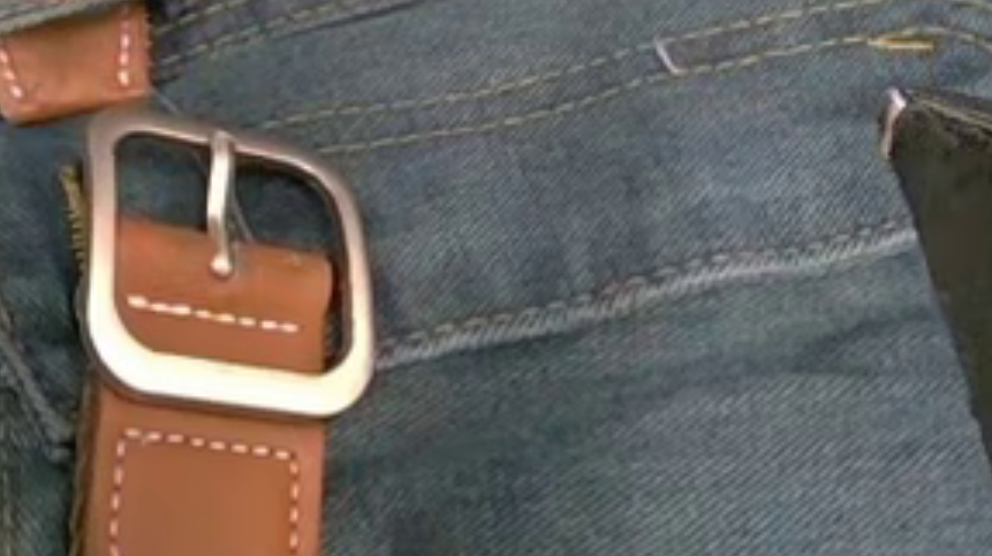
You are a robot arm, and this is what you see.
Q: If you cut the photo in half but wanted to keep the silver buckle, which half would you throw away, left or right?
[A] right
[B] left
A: [A] right
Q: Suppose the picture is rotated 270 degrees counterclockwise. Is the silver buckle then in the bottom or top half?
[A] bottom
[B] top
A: [B] top
